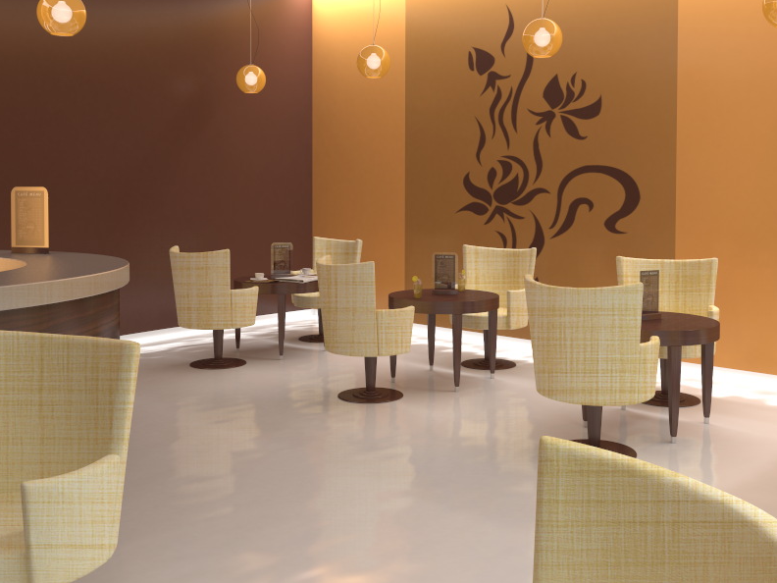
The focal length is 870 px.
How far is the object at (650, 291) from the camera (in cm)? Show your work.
Opposite edges: (649, 270), (650, 319)
Physical size ≈ 31.5 cm
Apparent size = √((650 − 649)² + (319 − 270)²) = 49 px
Distance from the camera = focal length × physical size / apparent size = 870 × 31.5 / 49 = 559.3 cm
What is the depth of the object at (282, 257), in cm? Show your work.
Opposite edges: (282, 242), (282, 276)
Physical size ≈ 32.3 cm
Apparent size = 276 − 242 = 34 px
Distance from the camera = focal length × physical size / apparent size = 870 × 32.3 / 34 = 826.5 cm
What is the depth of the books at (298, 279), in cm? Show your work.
Opposite edges: (273, 277), (317, 279)
Physical size ≈ 39.9 cm
Apparent size = √((317 − 273)² + (279 − 277)²) = 44 px
Distance from the camera = focal length × physical size / apparent size = 870 × 39.9 / 44 = 788.9 cm
